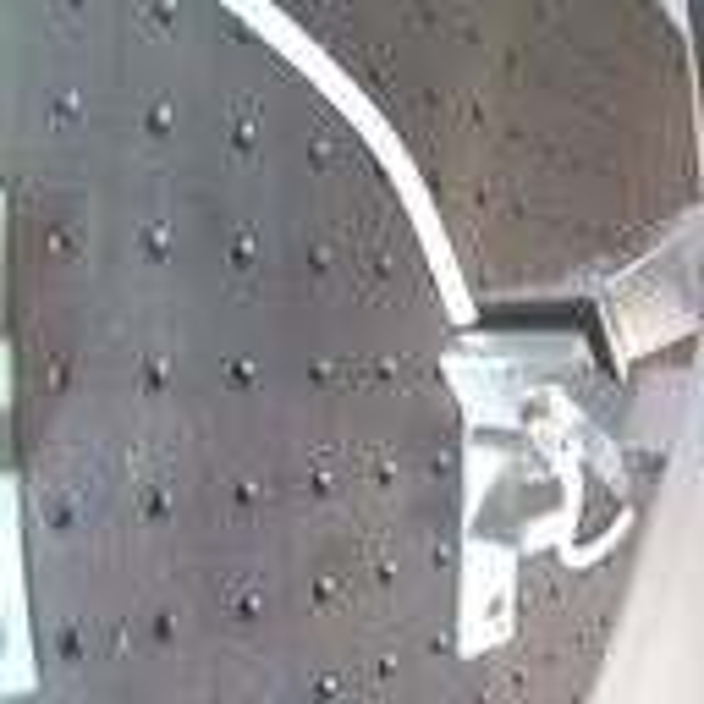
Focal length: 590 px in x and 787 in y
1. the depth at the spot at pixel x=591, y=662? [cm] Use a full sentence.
The spot at pixel x=591, y=662 sits 26.5cm from the camera.
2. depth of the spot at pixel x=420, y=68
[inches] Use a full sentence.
The spot at pixel x=420, y=68 lies at roughly 7.8in from the camera.
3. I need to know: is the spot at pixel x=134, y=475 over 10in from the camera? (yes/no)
No
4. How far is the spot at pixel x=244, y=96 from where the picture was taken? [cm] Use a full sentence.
The spot at pixel x=244, y=96 appears at a camera distance of 15.8cm.
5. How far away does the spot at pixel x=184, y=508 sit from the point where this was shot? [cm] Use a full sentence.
From where the picture was taken, the spot at pixel x=184, y=508 is about 14.5cm away.
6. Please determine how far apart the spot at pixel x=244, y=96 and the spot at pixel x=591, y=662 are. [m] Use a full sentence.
The spot at pixel x=244, y=96 and the spot at pixel x=591, y=662 are 0.253m apart.
